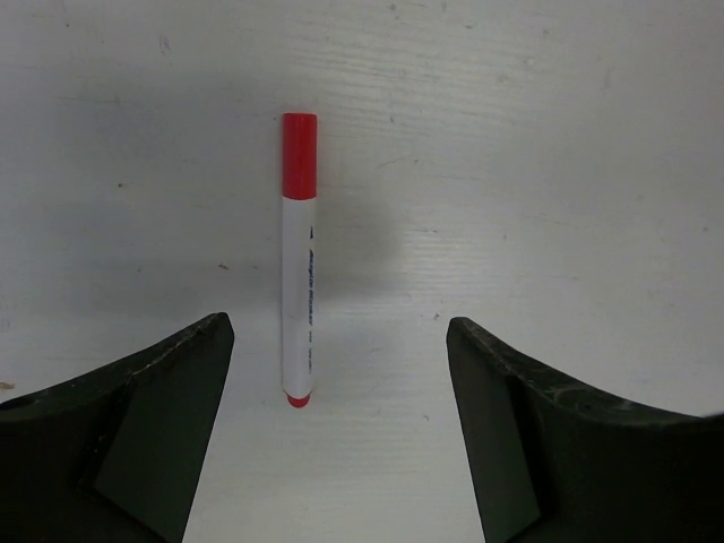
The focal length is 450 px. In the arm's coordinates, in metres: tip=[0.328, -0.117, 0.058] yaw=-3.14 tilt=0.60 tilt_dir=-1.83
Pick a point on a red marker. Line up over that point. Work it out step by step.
Red marker: at (300, 125)
Where the gripper would land: (324, 285)
Gap right in the image ≈ -0.009 m
Gap up in the image ≈ 0.064 m
Image right, in the arm's axes = (cos(yaw), sin(yaw)) = (cos(-3.14), sin(-3.14)) = (-1.000, -0.002)
Image up, in the arm's axes = (-sin(yaw), cos(yaw)) = (0.002, -1.000)
Move = gap right × image right + gap up × image up = -0.009 × (-1.000, -0.002) + 0.064 × (0.002, -1.000) = (0.009, -0.064) m
Target = tip + move = (0.328, -0.117) + (0.009, -0.064) = (0.337, -0.181) m
Length of the move = √(0.009² + (-0.064)²) = 0.065 m
Lined up before the move (within 0.02 m)? 0.065 ≥ 0.02, so no
